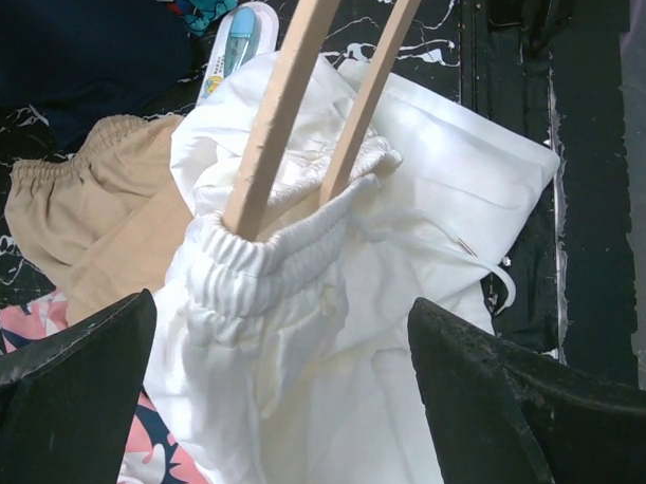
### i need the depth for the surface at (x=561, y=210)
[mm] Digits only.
404

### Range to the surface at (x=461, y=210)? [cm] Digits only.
38.5

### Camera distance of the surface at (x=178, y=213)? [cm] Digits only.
43.9

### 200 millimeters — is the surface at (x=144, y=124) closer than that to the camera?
Nope.

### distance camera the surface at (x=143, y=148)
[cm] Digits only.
46.6

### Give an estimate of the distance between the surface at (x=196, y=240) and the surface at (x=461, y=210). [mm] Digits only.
285

